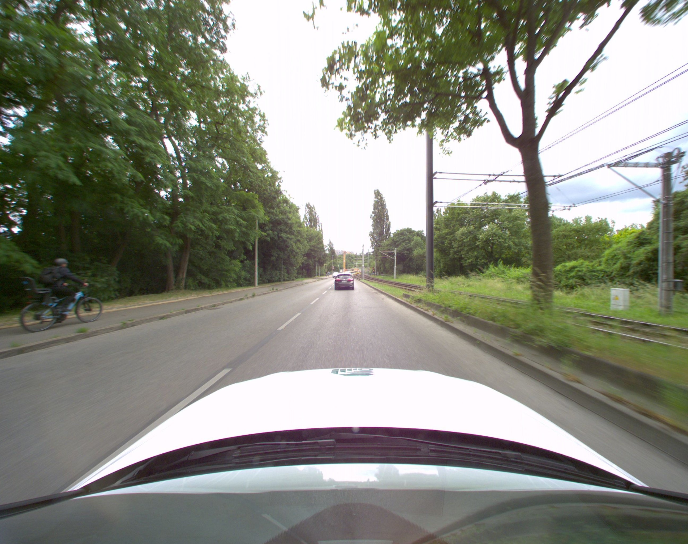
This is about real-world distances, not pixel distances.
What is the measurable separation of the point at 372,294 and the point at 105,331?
541 inches

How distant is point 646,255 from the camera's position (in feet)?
52.0

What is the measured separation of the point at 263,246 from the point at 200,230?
21.2m

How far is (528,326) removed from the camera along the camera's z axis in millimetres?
4609

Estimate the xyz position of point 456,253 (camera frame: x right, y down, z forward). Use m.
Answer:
(16.20, -2.53, 38.85)

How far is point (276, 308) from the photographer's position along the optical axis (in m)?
11.4

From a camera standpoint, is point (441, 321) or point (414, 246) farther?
point (414, 246)

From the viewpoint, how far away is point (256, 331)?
276 inches

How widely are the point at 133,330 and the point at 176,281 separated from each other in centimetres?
1024

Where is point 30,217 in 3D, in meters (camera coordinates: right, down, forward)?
(-12.65, -2.06, 10.21)

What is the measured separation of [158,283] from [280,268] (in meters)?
18.5

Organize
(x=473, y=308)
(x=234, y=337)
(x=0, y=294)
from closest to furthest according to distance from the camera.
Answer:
(x=234, y=337) < (x=473, y=308) < (x=0, y=294)

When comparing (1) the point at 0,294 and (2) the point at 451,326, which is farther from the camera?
(1) the point at 0,294

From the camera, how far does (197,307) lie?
11181 mm

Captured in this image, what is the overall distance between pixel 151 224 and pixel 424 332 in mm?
13058

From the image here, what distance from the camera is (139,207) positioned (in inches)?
398

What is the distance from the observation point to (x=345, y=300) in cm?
1507

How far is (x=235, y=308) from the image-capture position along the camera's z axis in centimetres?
1169

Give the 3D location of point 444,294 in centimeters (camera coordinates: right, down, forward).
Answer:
(334, 85, 901)

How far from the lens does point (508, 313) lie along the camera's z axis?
5.37 meters

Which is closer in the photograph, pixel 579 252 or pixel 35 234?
pixel 35 234

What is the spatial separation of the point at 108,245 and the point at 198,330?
12519 mm

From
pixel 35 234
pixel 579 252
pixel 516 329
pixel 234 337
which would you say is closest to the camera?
pixel 516 329
